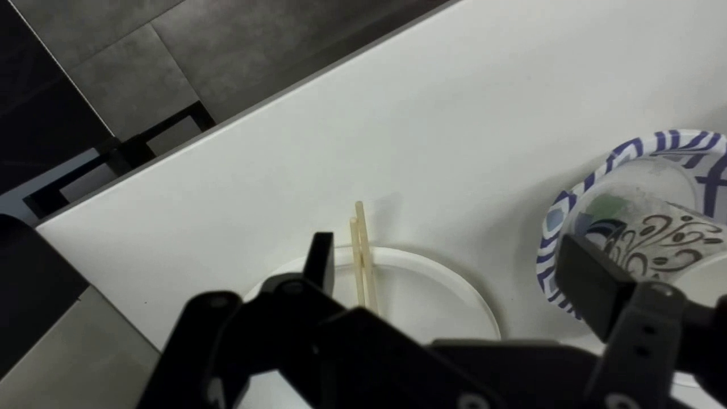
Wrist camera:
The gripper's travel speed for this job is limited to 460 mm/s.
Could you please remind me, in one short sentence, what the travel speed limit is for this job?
The travel speed limit is 460 mm/s.
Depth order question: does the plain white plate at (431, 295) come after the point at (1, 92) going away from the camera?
No
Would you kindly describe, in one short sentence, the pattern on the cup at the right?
It has a dark, swirling scroll pattern on a white background.
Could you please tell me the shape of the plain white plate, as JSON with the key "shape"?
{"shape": "round"}
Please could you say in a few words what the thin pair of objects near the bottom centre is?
A pair of light wooden sticks, like chopsticks
